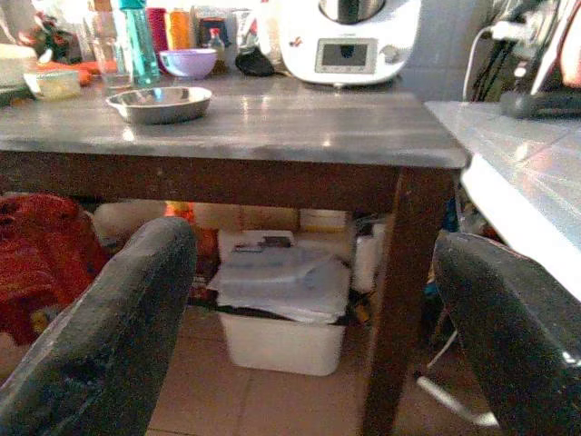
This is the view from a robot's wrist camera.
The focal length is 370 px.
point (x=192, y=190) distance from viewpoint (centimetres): 50.2
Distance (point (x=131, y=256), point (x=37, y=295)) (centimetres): 94.2
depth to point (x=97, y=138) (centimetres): 47.3
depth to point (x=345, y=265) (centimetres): 101.8
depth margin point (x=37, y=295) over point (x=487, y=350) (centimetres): 74.8
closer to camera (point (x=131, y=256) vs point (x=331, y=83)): point (x=131, y=256)
